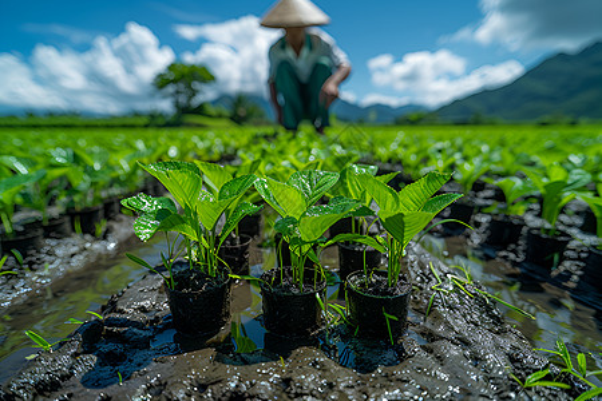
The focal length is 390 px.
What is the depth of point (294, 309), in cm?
56.0
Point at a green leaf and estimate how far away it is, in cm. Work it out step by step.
Position in the image: (178, 179)
Endpoints: (139, 162), (198, 193)
Size in pixels = sqrt((198 - 139)^2 + (193 - 162)^2) = 67 px
Physical size ≈ 8.8 cm
Distance from the camera = focal length * physical size / size in pixels = 390 * 8.8 / 67 = 51.2 cm
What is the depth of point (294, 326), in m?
0.57
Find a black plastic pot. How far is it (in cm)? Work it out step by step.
Position in the image: (376, 306)
Endpoints: (347, 278), (403, 332)
Size in pixels = sqrt((403 - 347)^2 + (332 - 278)^2) = 78 px
Physical size ≈ 11.1 cm
Distance from the camera = focal length * physical size / size in pixels = 390 * 11.1 / 78 = 55.5 cm
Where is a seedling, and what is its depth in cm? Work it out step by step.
Position in the image: (193, 210)
Endpoints: (123, 199), (256, 211)
Size in pixels = sqrt((256 - 123)^2 + (211 - 199)^2) = 134 px
Physical size ≈ 18.1 cm
Distance from the camera = focal length * physical size / size in pixels = 390 * 18.1 / 134 = 52.7 cm
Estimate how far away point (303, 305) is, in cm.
56.2
